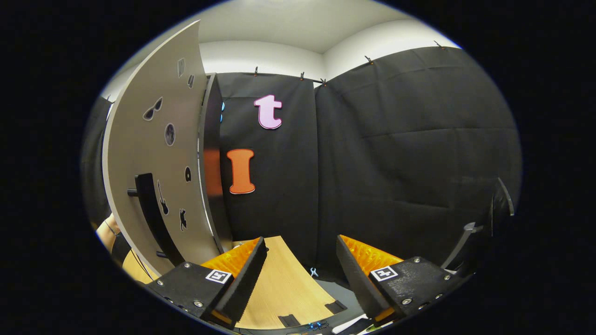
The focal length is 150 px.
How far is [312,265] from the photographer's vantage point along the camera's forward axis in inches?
43.91

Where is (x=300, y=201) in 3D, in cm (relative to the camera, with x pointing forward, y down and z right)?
(101.6, 24.2, 0.4)

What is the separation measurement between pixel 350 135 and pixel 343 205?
18.94 inches

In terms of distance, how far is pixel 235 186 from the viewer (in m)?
0.844

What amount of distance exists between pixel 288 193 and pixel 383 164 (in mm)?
630

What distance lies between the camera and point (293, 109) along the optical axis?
0.974 m

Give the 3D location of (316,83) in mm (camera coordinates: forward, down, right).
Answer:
(1079, -858, 151)

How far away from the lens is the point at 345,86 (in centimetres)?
78.3

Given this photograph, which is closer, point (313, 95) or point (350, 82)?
point (350, 82)

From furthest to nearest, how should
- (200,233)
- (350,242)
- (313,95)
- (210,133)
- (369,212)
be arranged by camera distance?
(313,95)
(369,212)
(210,133)
(200,233)
(350,242)

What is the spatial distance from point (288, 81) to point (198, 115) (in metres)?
0.902

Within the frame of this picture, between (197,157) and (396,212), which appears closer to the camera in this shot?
(197,157)

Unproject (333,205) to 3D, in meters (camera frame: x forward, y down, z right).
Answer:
(0.938, 0.263, 0.225)

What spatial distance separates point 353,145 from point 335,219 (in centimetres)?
54.3

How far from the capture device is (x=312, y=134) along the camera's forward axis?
1027 mm

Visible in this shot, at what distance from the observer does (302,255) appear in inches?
41.81

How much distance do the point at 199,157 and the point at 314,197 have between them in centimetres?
85.2

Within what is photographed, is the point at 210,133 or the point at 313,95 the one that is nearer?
the point at 210,133

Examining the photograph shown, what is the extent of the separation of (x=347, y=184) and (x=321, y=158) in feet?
1.000

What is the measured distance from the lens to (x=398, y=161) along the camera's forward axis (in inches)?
22.00

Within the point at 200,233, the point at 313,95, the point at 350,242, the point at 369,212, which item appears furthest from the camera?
the point at 313,95

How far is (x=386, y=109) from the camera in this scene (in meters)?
0.578

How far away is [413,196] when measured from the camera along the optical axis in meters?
0.492
